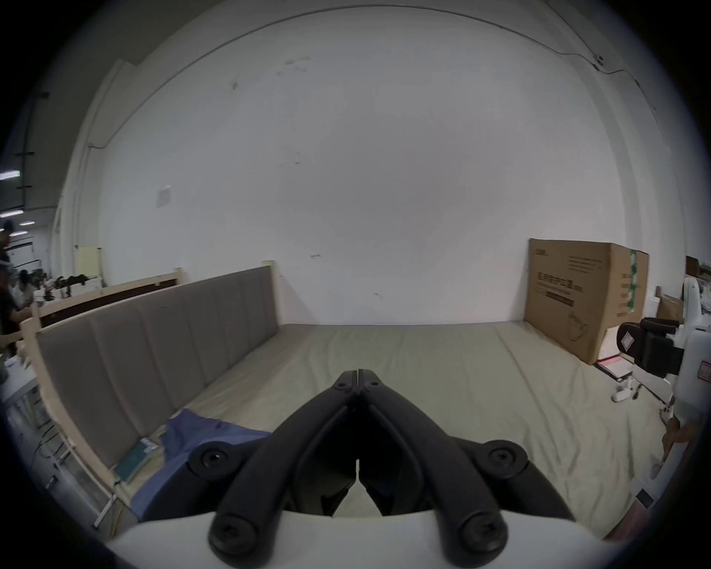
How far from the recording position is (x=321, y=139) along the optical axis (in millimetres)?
992

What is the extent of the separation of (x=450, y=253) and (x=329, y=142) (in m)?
0.901

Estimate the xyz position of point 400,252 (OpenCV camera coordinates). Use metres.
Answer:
(0.231, -0.171, 1.068)

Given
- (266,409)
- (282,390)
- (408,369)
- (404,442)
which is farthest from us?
(408,369)

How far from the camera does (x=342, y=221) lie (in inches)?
42.25

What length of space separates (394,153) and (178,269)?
1653mm

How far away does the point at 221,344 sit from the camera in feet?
2.190

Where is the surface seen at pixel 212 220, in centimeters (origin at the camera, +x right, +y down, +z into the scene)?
(-96.2, -43.6, 116.2)

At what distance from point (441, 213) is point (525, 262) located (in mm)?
606

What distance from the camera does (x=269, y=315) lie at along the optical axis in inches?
41.22

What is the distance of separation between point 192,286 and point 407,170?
1096mm

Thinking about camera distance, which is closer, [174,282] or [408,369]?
[408,369]

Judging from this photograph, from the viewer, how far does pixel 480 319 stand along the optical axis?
3.533 ft

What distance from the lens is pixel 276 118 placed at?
98.5cm

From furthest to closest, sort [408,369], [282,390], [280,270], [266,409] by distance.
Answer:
[280,270], [408,369], [282,390], [266,409]

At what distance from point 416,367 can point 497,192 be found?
101.9 centimetres

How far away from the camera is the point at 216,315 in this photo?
0.657m

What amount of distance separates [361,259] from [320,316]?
401 mm

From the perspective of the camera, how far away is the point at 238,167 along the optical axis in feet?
3.522

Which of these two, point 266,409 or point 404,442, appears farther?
point 266,409

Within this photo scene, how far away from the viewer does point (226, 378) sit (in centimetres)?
61.9

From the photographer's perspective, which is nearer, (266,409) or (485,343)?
(266,409)

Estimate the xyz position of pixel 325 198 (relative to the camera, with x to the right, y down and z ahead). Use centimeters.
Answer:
(-16.1, -46.3, 105.9)
